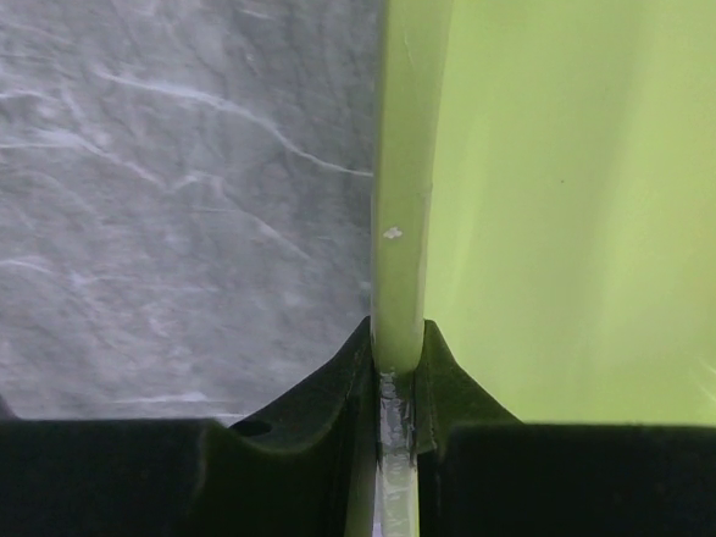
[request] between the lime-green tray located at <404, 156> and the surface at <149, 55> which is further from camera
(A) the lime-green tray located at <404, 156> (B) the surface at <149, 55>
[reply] B
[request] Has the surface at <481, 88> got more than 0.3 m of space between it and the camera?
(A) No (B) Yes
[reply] A
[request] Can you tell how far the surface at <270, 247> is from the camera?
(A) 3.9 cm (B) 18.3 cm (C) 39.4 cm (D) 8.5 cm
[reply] B
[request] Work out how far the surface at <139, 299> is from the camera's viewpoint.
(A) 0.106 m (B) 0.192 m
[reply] B
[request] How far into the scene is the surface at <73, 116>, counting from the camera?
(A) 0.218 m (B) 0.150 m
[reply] B
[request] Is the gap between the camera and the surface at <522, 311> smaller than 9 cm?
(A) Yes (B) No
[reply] B
